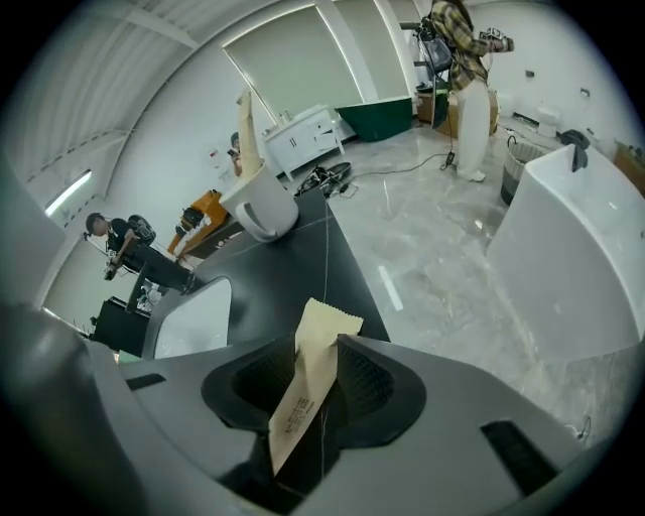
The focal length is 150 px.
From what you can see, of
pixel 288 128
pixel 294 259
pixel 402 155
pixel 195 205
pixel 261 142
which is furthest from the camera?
pixel 195 205

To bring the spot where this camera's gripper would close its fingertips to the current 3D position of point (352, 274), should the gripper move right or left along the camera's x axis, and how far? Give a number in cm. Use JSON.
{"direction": "right", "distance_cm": 3.8}

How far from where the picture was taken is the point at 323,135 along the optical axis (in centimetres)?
184.4

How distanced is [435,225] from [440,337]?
0.721m

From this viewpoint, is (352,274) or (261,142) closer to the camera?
(352,274)

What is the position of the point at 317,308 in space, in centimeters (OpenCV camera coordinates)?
(-0.2, 4.1, 12.4)

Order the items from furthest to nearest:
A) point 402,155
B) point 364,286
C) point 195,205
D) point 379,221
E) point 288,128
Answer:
1. point 195,205
2. point 288,128
3. point 402,155
4. point 379,221
5. point 364,286

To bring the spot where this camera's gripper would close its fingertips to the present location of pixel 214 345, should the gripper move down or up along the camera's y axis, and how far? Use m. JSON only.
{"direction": "down", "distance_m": 0.072}

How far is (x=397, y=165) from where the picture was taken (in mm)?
1404

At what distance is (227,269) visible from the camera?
26.1 centimetres

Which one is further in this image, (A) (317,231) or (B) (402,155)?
(B) (402,155)

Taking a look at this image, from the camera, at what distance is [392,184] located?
1.280m

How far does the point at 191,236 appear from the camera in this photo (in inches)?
96.93

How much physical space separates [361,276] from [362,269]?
2.940ft

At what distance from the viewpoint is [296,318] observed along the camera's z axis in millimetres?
143

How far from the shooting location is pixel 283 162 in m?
2.067

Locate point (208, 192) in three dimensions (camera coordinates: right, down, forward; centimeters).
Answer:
(-215.0, -128.4, 241.2)

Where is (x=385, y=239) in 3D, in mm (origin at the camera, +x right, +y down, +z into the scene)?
(465, -144, 1026)

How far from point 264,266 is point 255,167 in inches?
5.32

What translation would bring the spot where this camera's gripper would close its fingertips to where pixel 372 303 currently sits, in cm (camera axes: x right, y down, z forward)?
(5.1, -1.6, 1.4)

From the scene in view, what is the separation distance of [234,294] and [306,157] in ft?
8.061

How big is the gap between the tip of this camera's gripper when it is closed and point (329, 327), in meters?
0.015

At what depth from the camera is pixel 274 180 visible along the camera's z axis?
18.1cm

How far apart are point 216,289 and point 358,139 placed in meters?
3.046

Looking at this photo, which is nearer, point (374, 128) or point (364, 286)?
point (364, 286)

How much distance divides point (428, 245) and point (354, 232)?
554mm

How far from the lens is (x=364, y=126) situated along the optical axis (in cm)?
176.2
